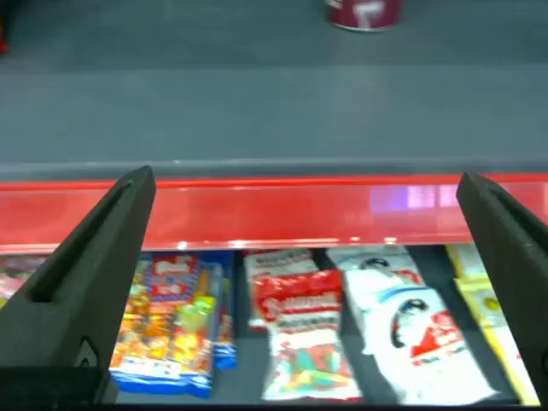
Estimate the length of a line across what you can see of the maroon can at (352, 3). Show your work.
Real size ≈ 6.2 cm
Opposite edges: (325, 3), (402, 3)
Size in the image = 402 - 325 = 77 px
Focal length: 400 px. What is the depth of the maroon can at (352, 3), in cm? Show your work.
Distance from the camera = focal length * real size / size in the image = 400 * 6.2 / 77 = 32.2 cm
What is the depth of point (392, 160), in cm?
20.8
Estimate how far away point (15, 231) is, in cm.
20.2
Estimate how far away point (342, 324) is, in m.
0.531
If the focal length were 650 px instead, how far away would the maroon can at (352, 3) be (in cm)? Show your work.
Distance from the camera = focal length * real size / size in the image = 650 * 6.2 / 77 = 52.3 cm
